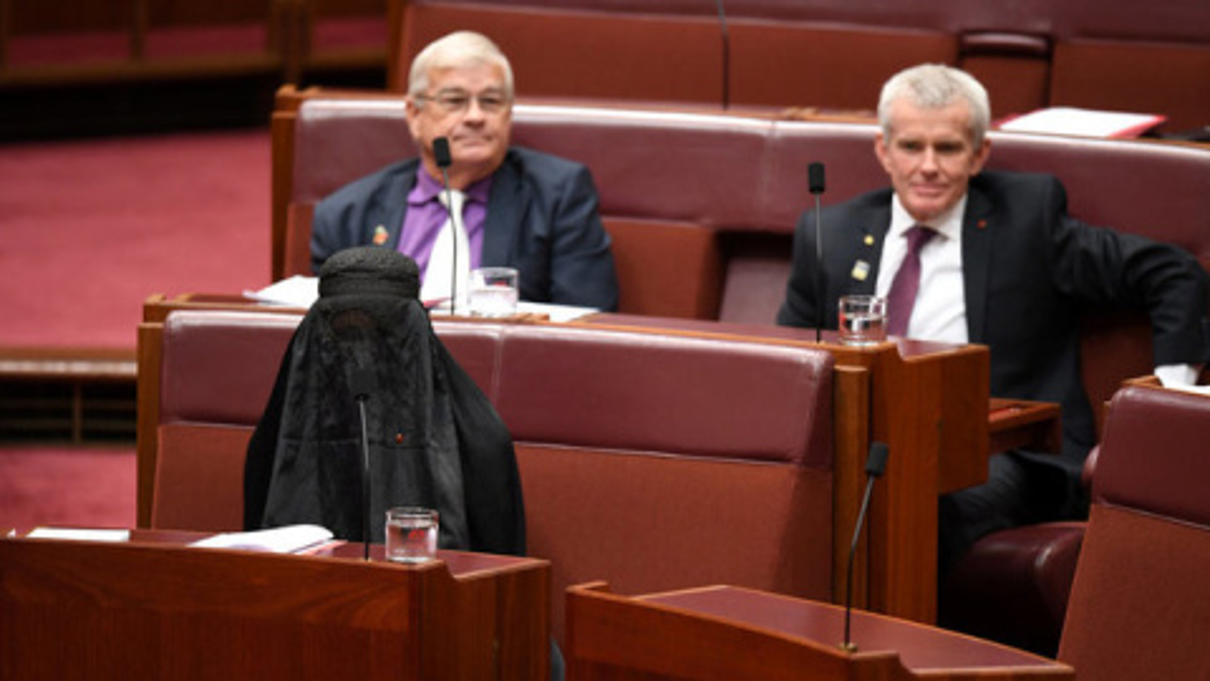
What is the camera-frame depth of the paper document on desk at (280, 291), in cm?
1940.3
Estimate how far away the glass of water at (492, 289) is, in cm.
1931.7
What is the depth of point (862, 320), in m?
19.14
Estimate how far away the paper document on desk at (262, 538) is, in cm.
1866.9
